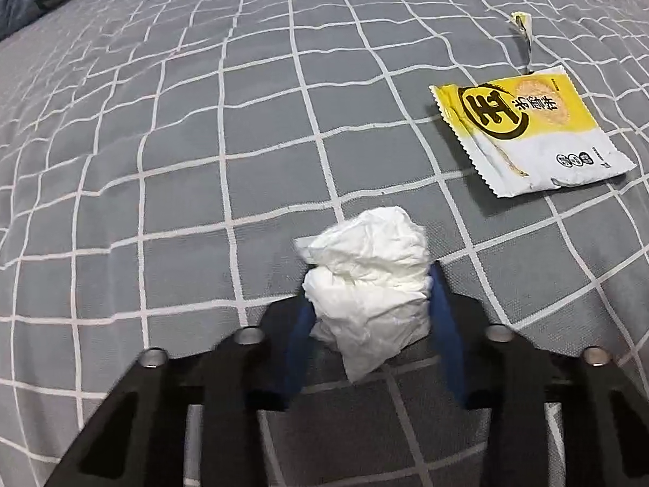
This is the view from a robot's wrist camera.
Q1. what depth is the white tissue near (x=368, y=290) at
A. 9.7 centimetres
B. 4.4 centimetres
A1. A

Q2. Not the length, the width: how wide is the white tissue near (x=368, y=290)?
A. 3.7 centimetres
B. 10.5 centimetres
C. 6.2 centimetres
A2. A

